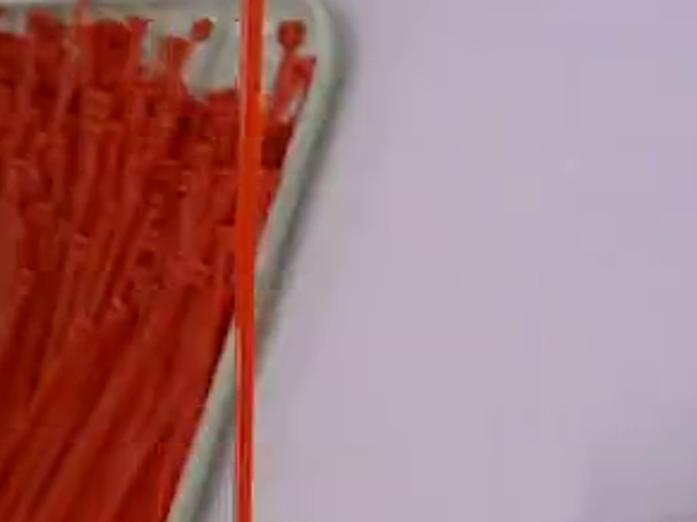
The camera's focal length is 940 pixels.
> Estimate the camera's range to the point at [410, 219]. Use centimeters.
29.8 cm.
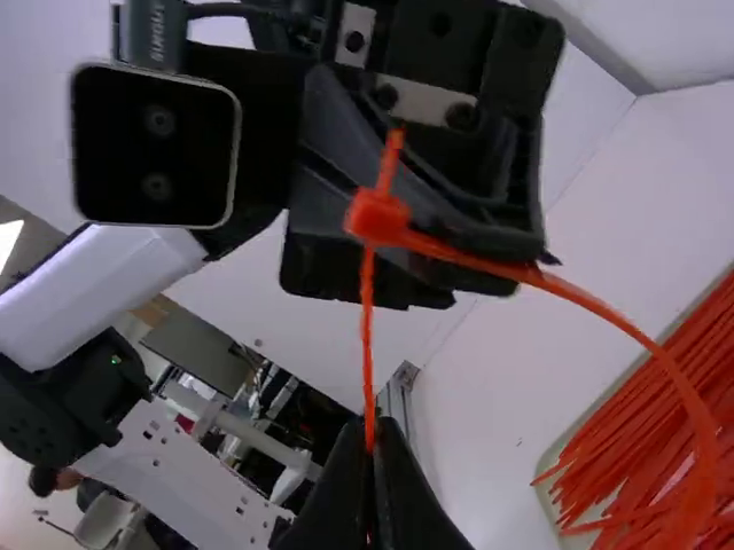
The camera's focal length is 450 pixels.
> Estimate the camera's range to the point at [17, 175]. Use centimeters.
82.3 cm.
